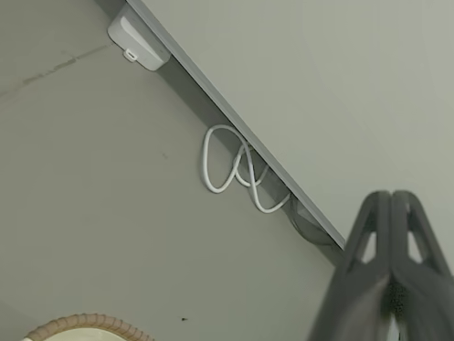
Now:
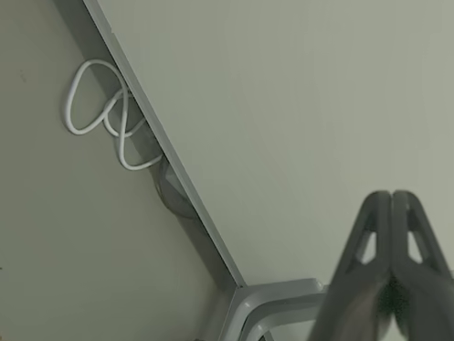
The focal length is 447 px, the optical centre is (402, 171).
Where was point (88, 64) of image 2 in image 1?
[211, 131]
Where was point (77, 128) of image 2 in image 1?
[216, 187]
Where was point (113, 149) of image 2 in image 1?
[249, 198]
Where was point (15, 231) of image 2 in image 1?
[190, 286]
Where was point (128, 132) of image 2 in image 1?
[257, 180]
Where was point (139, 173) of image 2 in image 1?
[274, 214]
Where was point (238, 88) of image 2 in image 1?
[337, 113]
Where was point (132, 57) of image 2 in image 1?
[243, 113]
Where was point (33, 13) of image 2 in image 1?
[158, 100]
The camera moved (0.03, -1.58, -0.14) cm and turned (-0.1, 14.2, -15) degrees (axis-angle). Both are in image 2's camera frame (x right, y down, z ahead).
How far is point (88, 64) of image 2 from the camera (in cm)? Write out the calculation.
Match in image 1: (211, 131)
Lens distortion: too large to triangulate
Depth ~ 69.2 cm
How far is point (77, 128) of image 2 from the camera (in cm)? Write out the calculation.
Match in image 1: (216, 187)
Lens distortion: too large to triangulate
Depth ~ 66.0 cm
